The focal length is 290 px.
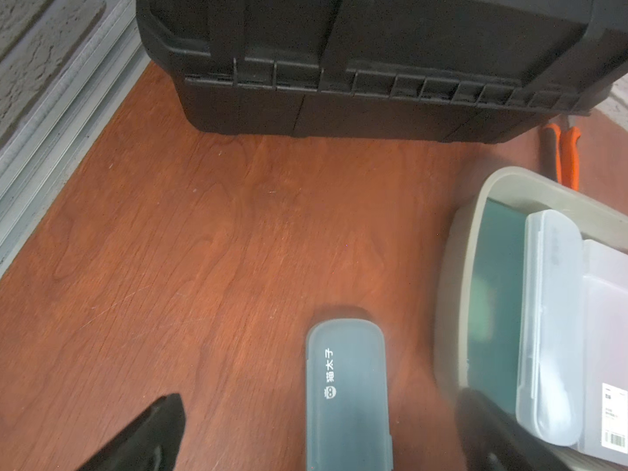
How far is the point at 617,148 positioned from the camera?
45.8 centimetres

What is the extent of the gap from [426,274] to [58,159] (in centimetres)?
37.4

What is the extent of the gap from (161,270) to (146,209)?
0.054 meters

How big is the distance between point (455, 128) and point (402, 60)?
14.6 cm

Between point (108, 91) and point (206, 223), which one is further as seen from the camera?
point (108, 91)

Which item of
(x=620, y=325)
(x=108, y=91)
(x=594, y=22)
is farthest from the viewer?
(x=620, y=325)

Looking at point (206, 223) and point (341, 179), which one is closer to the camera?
point (206, 223)

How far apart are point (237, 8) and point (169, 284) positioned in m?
0.203

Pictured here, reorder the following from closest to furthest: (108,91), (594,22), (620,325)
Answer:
(594,22) → (108,91) → (620,325)

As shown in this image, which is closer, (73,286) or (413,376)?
(73,286)

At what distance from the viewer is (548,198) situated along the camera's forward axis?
330 mm

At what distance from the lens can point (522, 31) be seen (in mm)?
204

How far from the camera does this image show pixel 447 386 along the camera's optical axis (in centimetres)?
26.6

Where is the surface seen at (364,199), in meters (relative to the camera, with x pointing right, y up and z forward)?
(0.056, 0.037, 0.321)

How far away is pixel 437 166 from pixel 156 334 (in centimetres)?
34.0

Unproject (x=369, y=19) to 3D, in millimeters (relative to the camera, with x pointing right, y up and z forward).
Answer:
(34, 124, 180)

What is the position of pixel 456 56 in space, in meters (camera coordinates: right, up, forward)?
(0.109, 0.127, 0.219)

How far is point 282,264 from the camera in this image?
11.27 inches

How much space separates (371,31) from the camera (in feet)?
0.619

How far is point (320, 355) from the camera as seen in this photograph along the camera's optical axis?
0.864 ft

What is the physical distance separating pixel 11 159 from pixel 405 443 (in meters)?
0.451

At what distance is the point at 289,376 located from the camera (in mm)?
269

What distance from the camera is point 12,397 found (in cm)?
22.2
